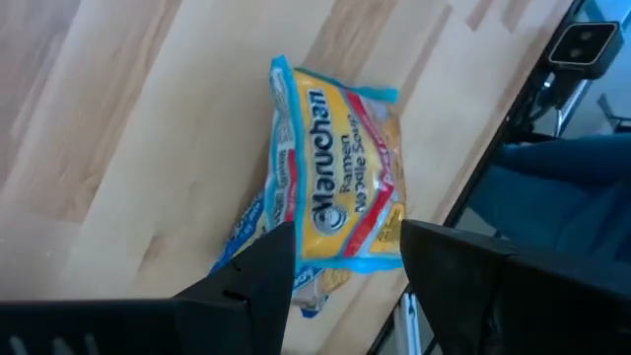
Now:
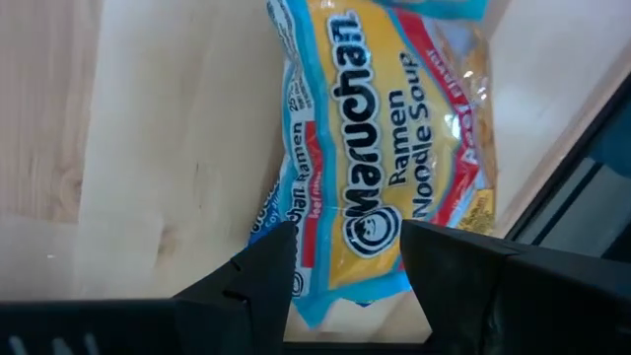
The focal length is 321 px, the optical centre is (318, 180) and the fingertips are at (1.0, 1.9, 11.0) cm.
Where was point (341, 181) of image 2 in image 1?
[310, 188]
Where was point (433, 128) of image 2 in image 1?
[366, 159]
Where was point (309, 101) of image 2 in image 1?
[291, 136]
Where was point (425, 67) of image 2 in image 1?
[361, 124]
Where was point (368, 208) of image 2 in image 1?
[326, 206]
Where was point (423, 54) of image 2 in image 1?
[360, 116]
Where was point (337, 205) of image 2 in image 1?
[306, 203]
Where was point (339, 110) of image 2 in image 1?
[311, 142]
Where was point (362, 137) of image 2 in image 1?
[324, 160]
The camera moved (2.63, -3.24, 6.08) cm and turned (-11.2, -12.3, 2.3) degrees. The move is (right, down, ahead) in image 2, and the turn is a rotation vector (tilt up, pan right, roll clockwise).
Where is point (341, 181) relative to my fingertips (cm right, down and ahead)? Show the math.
Same point in image 1: (310, 188)
Lens distortion: small
Without the rotation = (310, 188) rotated by (11.2, 12.3, -2.3) degrees = (379, 123)
Shift in y = 123 − 181 = -58 px
Pixels from centre = 123 − 180 = -57 px
Depth = (focal length × move down − pixels from centre × move ahead) ÷ shift = (321 × (-3.24) − (-57) × 6.08) ÷ (-58) = (-1040.04 − (-346.56)) ÷ (-58) = -693.48 ÷ (-58) = 12.0 cm
Right of the camera = (x − centre x) × depth ÷ focal length = (341 − 318) × 12.0 ÷ 321 = 0.9 cm
Down from the camera = (y − centre y) × depth ÷ focal length = (181 − 180) × 12.0 ÷ 321 = 0.0 cm
Offset = (right, down, depth) − fingertips = (0.9, 0.0, 12.0) − (1.0, 1.9, 11.0) = (-0.1, -1.9, 1.0) cm
Between the fingers? no
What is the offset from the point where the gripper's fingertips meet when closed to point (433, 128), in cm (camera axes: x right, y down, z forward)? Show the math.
Same point in image 1: (366, 159)
Lens distortion: small
Without the rotation = (366, 159) rotated by (11.2, 12.3, -2.3) degrees = (441, 87)
Shift in y = 87 − 128 = -41 px
Pixels from centre = 87 − 180 = -93 px
Depth = (focal length × move down − pixels from centre × move ahead) ÷ shift = (321 × (-3.24) − (-93) × 6.08) ÷ (-41) = (-1040.04 − (-565.44)) ÷ (-41) = -474.6 ÷ (-41) = 11.6 cm
Right of the camera = (x − centre x) × depth ÷ focal length = (433 − 318) × 11.6 ÷ 321 = 4.2 cm
Down from the camera = (y − centre y) × depth ÷ focal length = (128 − 180) × 11.6 ÷ 321 = -1.9 cm
Offset = (right, down, depth) − fingertips = (4.2, -1.9, 11.6) − (1.0, 1.9, 11.0) = (3.2, -3.8, 0.6) cm
Between the fingers? no
